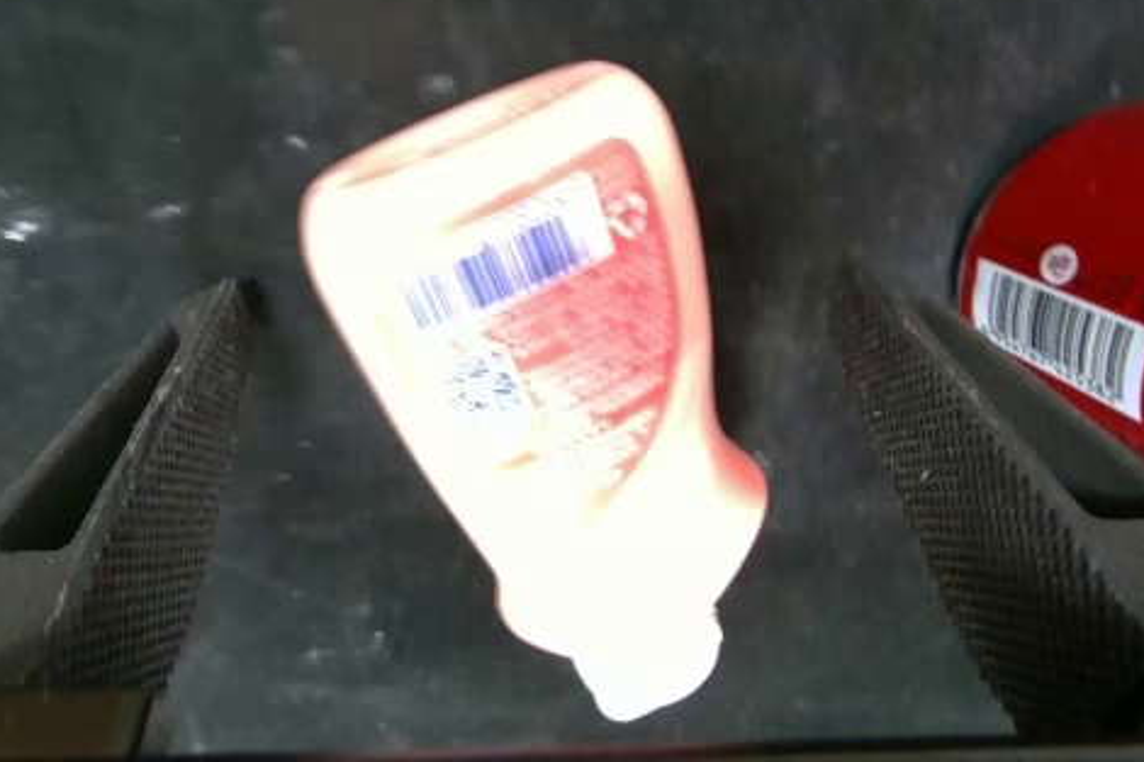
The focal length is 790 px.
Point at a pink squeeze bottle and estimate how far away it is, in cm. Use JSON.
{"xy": [536, 385], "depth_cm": 11.6}
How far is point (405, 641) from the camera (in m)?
0.158
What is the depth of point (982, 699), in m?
0.202
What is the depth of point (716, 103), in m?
0.130
